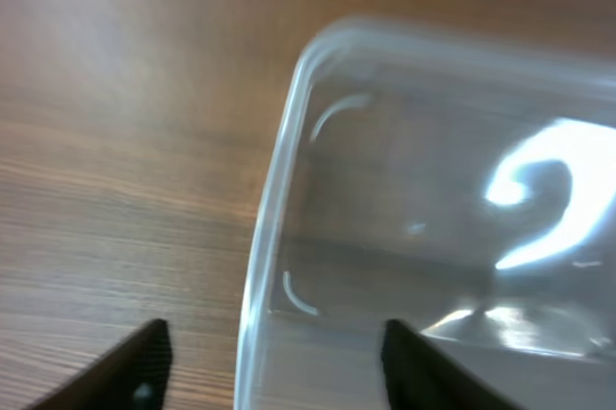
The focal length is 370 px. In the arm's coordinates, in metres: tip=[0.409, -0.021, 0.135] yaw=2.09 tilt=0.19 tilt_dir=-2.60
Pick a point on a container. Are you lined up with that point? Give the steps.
Container: pixel (451, 220)
Going straight down, the gripper lands at: (279, 200)
Error right in the image ≈ 0.110 m
Error up in the image ≈ -0.012 m
Image right, in the arm's axes = (cos(yaw), sin(yaw)) = (cos(2.09), sin(2.09)) = (-0.496, 0.868)
Image up, in the arm's axes = (-sin(yaw), cos(yaw)) = (-0.868, -0.496)
Move = error right × image right + error up × image up = 0.110 × (-0.496, 0.868) + (-0.012) × (-0.868, -0.496) = (-0.044, 0.101) m
Goal = tip + move = (0.409, -0.021) + (-0.044, 0.101) = (0.365, 0.080) m
Length of the move = √((-0.044)² + 0.101²) = 0.110 m
Lined up (within 0.02 m)? 0.110 ≥ 0.02, so no
